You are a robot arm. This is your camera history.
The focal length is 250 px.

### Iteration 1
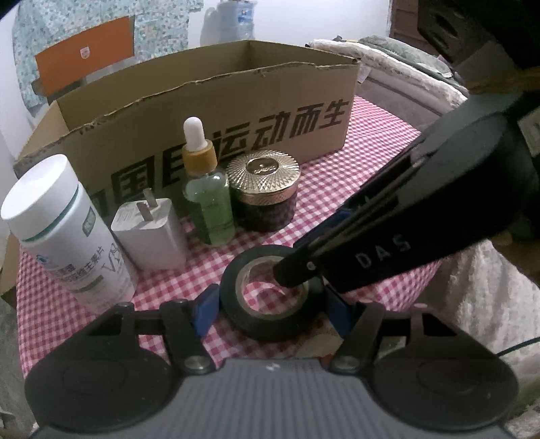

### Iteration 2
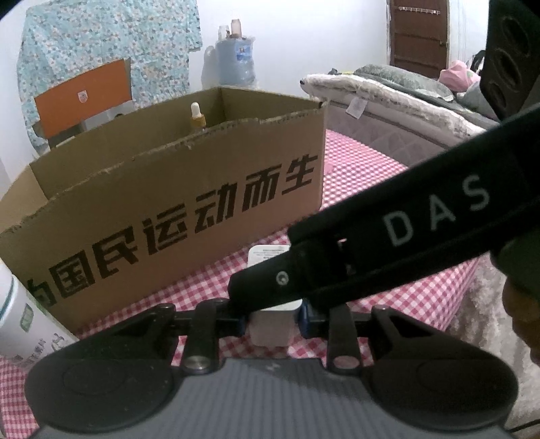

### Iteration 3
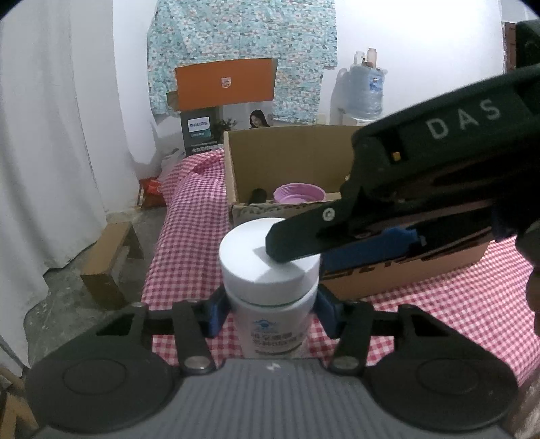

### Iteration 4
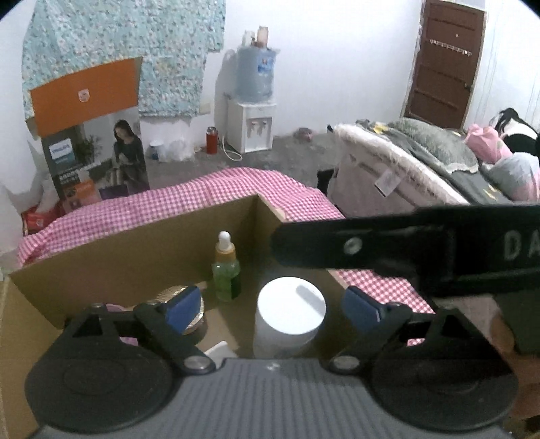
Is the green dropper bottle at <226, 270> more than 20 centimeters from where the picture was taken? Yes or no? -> Yes.
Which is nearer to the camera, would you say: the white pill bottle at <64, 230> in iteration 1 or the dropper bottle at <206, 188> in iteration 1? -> white pill bottle
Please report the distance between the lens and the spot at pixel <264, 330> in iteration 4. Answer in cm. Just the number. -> 17.8
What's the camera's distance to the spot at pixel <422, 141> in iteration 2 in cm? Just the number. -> 50.3
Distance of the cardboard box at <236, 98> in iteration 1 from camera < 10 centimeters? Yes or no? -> No.
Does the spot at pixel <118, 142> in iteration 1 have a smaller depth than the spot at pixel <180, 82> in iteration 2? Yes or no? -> Yes.
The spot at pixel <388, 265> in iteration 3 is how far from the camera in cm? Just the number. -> 20.4
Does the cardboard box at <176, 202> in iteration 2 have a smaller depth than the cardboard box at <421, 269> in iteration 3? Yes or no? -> Yes.
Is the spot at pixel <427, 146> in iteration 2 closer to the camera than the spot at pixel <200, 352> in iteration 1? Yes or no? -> No.
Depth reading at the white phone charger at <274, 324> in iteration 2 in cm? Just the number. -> 11.6
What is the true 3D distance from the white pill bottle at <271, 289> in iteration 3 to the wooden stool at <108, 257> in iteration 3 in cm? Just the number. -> 86.0
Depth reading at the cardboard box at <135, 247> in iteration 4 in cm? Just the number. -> 23.6
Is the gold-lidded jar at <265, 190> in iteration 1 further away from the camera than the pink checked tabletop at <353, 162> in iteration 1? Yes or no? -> No.
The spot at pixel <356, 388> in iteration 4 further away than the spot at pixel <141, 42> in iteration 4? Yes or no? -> No.
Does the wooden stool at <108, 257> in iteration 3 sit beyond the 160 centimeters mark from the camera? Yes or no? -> No.
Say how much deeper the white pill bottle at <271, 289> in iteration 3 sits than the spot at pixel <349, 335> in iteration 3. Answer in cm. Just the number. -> 2.6
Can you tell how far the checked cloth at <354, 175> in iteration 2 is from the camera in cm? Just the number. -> 31.6
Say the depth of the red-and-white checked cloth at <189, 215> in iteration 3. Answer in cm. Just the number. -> 35.6
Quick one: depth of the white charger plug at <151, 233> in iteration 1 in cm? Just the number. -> 14.9
